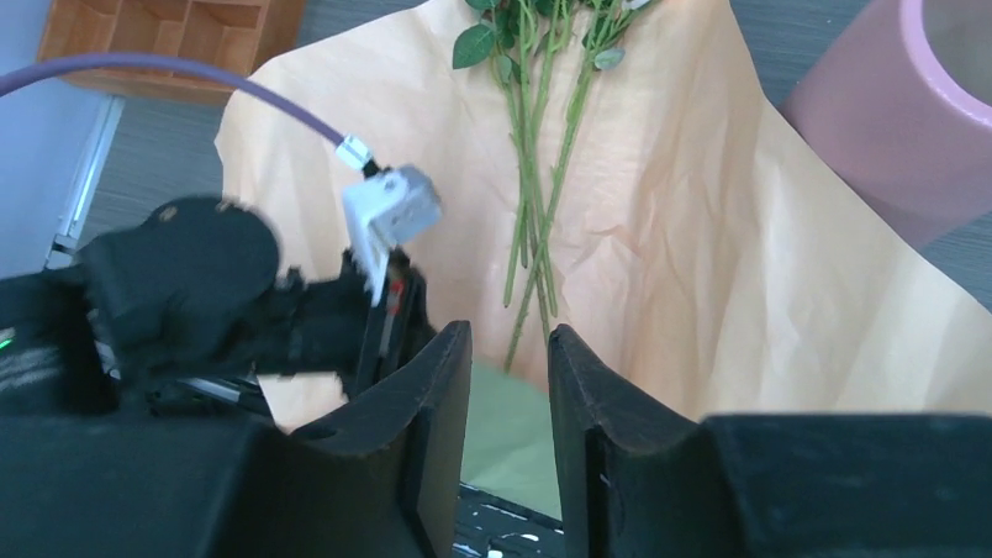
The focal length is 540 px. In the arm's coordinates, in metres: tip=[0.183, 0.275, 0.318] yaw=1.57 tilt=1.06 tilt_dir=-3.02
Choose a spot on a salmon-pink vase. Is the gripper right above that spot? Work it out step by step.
Salmon-pink vase: at (917, 104)
Where the gripper would land: (594, 352)
Gap right in the picture: about 0.129 m
Gap up in the picture: about 0.075 m
Picture right, in the arm's axes = (cos(yaw), sin(yaw)) = (cos(1.57), sin(1.57)) = (0.001, 1.000)
Picture up, in the arm's axes = (-sin(yaw), cos(yaw)) = (-1.000, 0.001)
Move = gap right * picture right + gap up * picture up = 0.129 * (0.001, 1.000) + 0.075 * (-1.000, 0.001) = (-0.075, 0.129) m
Goal = tip + move = (0.183, 0.275) + (-0.075, 0.129) = (0.108, 0.404) m
Length of the move = sqrt((-0.075)^2 + 0.129^2) = 0.149 m
Lined up (within 0.02 m)? 0.149 >= 0.02, so no
